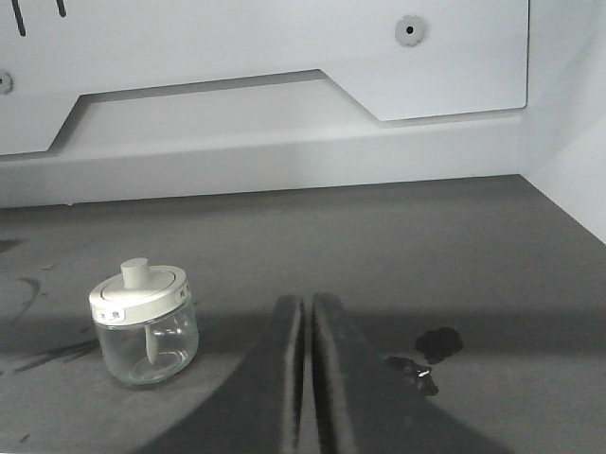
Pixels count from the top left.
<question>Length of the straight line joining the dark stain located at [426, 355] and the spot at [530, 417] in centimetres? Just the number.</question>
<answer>9.6</answer>
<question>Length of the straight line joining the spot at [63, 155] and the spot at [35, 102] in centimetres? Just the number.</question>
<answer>12.6</answer>
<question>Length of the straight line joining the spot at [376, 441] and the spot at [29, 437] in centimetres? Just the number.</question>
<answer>39.6</answer>
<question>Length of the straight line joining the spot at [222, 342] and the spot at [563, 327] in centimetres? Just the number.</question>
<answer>31.5</answer>
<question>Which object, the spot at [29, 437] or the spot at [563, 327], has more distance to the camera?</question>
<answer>spot at [563, 327]</answer>
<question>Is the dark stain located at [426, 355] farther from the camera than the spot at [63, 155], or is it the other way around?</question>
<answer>spot at [63, 155]</answer>
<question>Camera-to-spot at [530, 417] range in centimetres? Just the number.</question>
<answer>32.5</answer>
